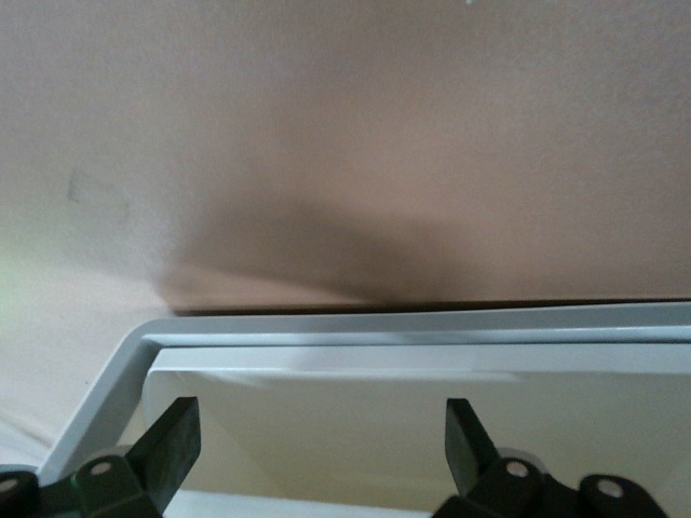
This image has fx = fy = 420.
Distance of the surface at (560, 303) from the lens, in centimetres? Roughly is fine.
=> 17
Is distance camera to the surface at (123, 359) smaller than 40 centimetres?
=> yes
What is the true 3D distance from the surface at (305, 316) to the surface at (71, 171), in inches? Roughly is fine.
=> 4
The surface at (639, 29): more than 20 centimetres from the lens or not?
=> no
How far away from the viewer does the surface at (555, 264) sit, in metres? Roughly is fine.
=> 0.16
